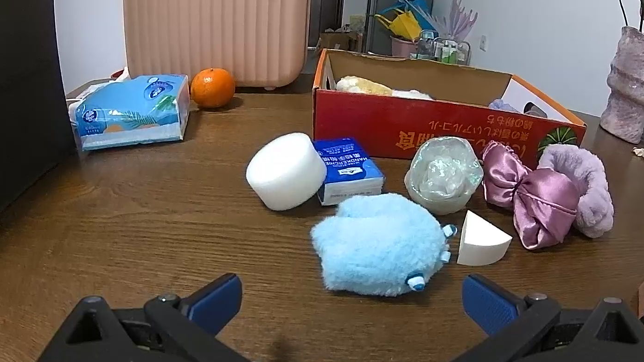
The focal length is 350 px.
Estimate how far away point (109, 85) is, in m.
0.335
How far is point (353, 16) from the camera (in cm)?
428.0
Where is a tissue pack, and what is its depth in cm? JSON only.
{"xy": [145, 108], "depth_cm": 32.7}
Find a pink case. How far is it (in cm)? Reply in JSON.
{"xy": [207, 5], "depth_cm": 42.6}
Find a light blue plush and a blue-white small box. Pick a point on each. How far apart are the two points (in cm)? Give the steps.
Light blue plush: pixel (382, 244), depth ≈ 20.2 cm
Blue-white small box: pixel (353, 173), depth ≈ 28.4 cm
Offset across the image ≈ 4.9 cm
Depth offset = 28.4 - 20.2 = 8.2 cm
Total distance = √(offset across the image² + depth offset²) = √(4.9² + 8.2²) = 9.6 cm
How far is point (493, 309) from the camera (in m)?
0.111
